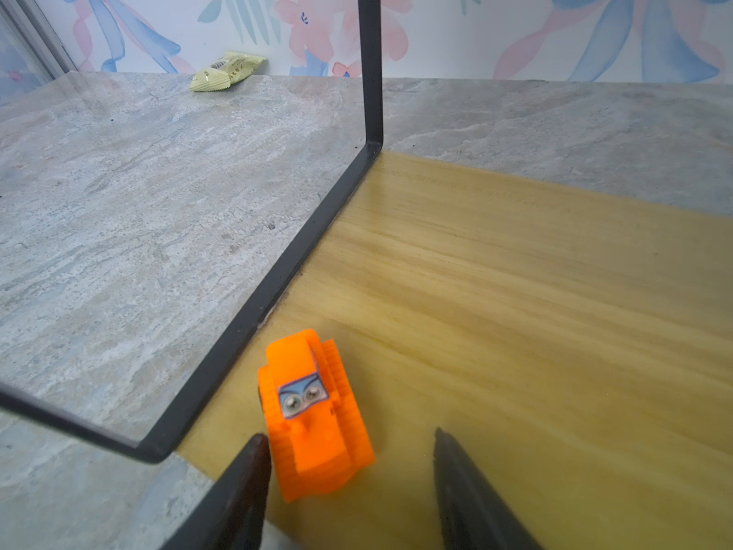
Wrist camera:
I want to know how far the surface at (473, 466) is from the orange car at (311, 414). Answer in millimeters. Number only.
44
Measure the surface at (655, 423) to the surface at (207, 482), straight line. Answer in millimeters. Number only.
156
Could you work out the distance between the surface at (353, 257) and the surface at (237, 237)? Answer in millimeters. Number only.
81
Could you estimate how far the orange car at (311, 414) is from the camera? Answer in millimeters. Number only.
90
